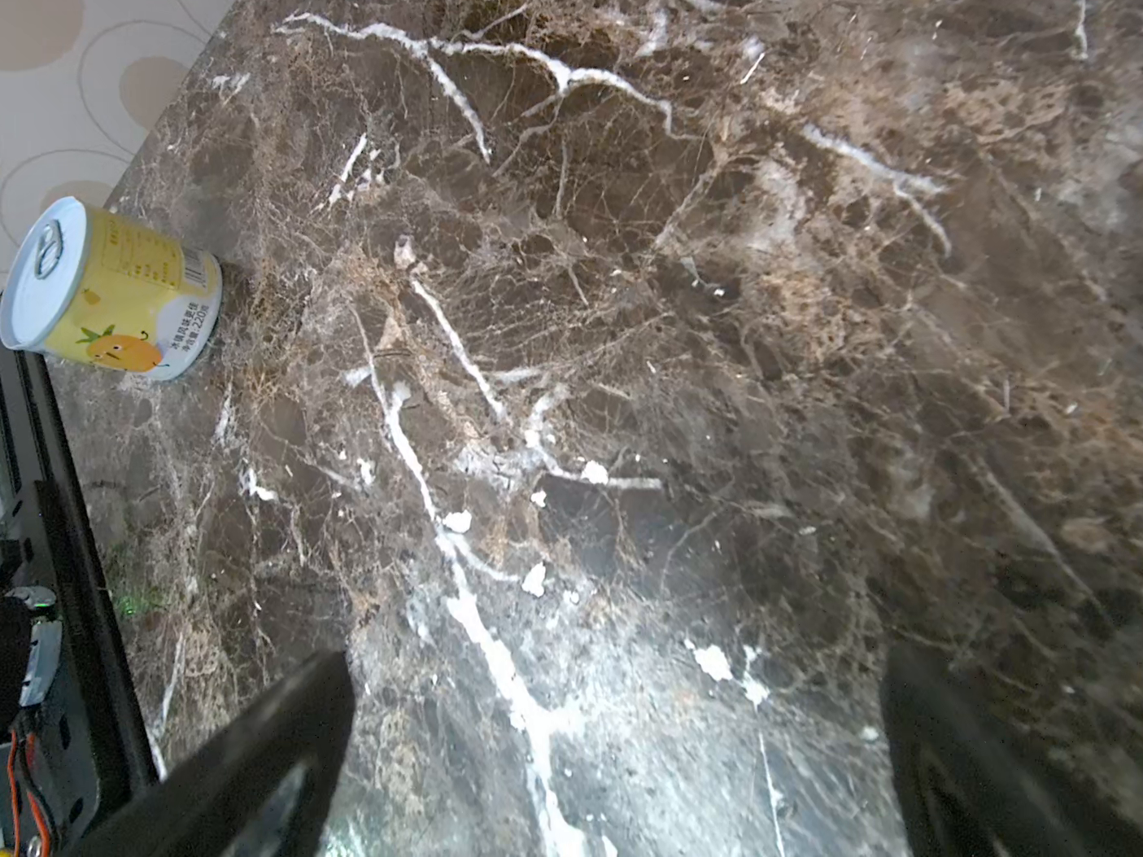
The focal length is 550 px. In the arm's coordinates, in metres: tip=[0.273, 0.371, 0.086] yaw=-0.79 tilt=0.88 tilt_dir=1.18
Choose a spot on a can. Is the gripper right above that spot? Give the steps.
Can: pixel (107, 295)
Where the gripper would land: (718, 625)
Error right in the picture ≈ -0.276 m
Error up in the picture ≈ 0.130 m
Picture right, in the arm's axes = (cos(yaw), sin(yaw)) = (cos(-0.79), sin(-0.79)) = (0.704, -0.710)
Picture up, in the arm's axes = (-sin(yaw), cos(yaw)) = (0.710, 0.704)
Move = error right * picture right + error up * picture up = -0.276 * (0.704, -0.710) + 0.130 * (0.710, 0.704) = (-0.102, 0.287) m
New position = tip + move = (0.273, 0.371) + (-0.102, 0.287) = (0.171, 0.658) m
Length of the move = sqrt((-0.102)^2 + 0.287^2) = 0.305 m
Lined up (within 0.02 m)? 0.305 >= 0.02, so no
